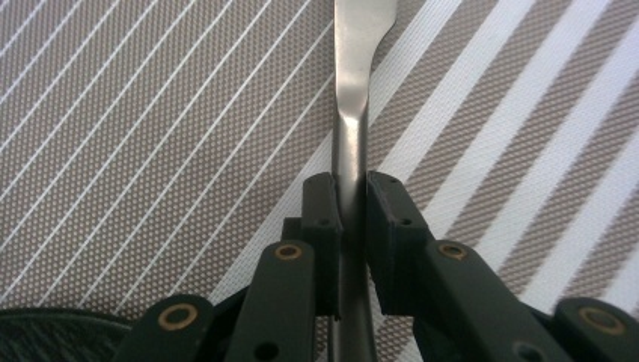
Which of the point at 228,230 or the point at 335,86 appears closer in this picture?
the point at 335,86

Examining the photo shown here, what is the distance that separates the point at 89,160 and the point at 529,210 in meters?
0.167

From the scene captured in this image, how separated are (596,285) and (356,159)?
0.331 ft

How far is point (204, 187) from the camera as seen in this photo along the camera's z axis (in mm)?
124

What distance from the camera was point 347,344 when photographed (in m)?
0.089

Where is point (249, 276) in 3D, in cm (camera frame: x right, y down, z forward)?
(-2.6, 3.5, 12.0)

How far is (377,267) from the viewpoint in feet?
0.268

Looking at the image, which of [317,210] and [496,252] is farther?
[496,252]

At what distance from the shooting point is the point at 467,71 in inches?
4.86

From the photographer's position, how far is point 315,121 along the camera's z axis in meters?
0.124

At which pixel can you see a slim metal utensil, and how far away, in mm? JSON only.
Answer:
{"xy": [354, 74], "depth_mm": 97}

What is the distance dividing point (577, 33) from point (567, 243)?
79mm

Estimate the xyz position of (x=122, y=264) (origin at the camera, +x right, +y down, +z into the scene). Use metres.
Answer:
(-0.074, 0.032, 0.123)

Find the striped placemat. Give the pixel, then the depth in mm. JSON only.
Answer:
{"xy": [151, 113], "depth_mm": 127}

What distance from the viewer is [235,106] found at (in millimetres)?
125

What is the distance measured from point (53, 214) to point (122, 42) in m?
0.072

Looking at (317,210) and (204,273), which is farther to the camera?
(204,273)

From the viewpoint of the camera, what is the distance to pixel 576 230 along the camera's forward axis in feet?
0.387

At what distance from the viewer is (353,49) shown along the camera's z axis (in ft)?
0.319
